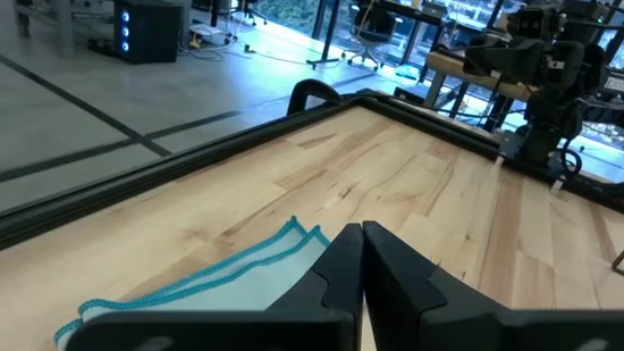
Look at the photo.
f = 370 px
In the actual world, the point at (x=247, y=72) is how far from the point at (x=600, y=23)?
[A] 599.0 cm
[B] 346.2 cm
[B] 346.2 cm
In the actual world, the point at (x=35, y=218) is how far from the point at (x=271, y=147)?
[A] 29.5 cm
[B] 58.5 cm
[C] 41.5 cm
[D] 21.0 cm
[A] 29.5 cm
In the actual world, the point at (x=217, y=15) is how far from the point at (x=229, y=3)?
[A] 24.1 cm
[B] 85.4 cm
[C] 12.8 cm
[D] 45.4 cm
[A] 24.1 cm
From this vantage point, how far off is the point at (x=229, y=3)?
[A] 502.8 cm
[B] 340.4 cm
[A] 502.8 cm
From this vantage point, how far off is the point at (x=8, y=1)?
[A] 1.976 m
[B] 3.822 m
[B] 3.822 m
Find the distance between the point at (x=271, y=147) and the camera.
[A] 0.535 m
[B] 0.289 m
[A] 0.535 m
